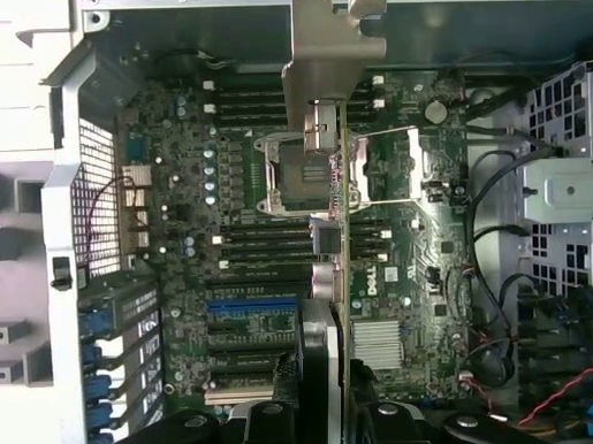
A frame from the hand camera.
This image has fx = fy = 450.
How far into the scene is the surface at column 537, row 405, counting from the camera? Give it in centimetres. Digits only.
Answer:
34.2
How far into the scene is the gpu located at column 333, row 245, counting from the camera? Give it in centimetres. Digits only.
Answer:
14.6
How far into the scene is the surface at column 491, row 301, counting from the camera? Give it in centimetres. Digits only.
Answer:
41.7
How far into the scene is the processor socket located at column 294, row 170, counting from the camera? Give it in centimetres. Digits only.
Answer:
41.0
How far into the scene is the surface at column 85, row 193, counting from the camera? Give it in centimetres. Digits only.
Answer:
30.5
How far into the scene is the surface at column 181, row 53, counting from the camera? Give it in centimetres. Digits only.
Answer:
35.6
